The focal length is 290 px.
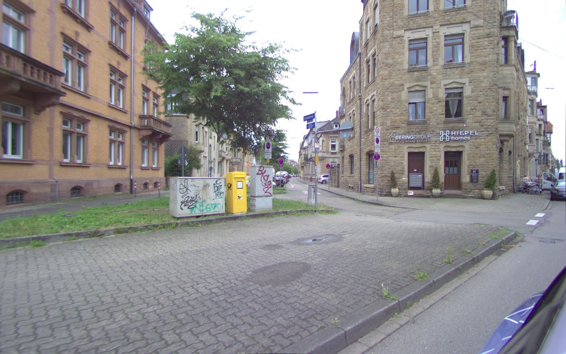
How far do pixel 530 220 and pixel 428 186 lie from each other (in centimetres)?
979

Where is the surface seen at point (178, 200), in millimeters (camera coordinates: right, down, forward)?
(-2614, 674, 7570)

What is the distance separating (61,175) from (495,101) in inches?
990

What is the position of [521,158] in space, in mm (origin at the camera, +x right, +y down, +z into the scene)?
(22849, -1370, 27558)

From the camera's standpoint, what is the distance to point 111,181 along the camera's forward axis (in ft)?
60.6

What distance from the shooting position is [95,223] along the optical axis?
21.5ft

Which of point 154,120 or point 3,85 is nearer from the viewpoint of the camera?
point 3,85

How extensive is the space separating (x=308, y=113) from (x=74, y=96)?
12.5 m

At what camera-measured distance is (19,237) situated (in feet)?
17.1

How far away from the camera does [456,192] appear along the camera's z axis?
19.3 m

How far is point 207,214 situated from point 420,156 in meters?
17.2

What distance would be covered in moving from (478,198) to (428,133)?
4.98 m

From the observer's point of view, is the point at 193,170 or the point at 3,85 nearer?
the point at 3,85

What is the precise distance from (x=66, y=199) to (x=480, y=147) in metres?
24.1

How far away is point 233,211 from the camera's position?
28.7 ft

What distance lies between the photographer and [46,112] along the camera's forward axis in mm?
13112

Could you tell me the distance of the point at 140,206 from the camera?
35.6ft

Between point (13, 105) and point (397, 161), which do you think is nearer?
point (13, 105)

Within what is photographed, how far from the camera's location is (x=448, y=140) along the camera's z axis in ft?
63.8

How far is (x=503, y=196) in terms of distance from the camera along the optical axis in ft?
66.4

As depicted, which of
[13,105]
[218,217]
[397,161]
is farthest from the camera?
[397,161]

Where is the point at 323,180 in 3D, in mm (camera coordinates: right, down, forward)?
(7829, 1209, 51420)

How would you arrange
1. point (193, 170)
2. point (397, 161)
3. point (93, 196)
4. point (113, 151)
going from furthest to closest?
1. point (193, 170)
2. point (397, 161)
3. point (113, 151)
4. point (93, 196)
